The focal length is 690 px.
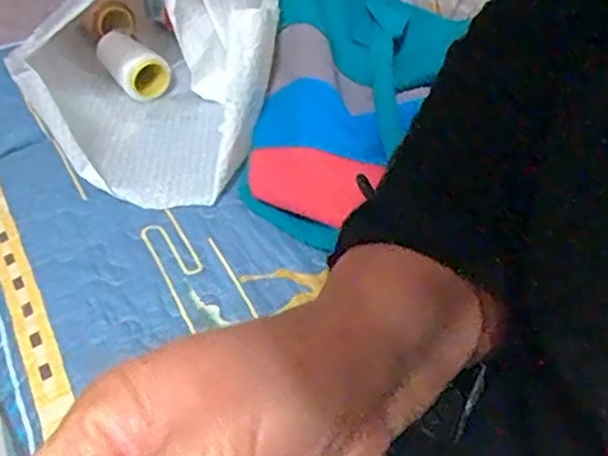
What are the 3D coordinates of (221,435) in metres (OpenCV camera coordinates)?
(-0.021, 0.054, 0.180)

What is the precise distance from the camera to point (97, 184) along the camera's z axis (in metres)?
0.62

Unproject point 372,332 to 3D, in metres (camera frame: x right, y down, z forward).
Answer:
(0.021, 0.032, 0.212)

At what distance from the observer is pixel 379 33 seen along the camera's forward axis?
665 mm

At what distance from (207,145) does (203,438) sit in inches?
21.80

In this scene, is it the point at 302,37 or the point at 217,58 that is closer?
the point at 302,37

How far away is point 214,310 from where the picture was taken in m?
0.55

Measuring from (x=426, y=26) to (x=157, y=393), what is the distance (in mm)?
542

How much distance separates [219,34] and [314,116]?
238mm

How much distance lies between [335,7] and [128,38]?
305 millimetres

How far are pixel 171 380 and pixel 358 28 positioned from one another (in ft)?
1.75

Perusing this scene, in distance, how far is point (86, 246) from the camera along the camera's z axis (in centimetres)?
59.5

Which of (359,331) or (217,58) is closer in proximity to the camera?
(359,331)

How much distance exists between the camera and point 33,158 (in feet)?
2.36

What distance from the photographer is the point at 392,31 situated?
0.65 m

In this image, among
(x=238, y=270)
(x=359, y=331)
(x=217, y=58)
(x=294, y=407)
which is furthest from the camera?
(x=217, y=58)

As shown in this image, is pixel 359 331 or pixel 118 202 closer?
pixel 359 331

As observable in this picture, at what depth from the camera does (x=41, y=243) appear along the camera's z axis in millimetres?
601

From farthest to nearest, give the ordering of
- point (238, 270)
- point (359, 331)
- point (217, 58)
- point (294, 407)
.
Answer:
point (217, 58) → point (238, 270) → point (359, 331) → point (294, 407)

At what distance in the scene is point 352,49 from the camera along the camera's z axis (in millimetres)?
659

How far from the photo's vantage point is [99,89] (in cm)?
75.9

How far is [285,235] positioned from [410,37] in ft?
0.73

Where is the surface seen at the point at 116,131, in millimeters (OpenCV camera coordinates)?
(-191, -99, 698)
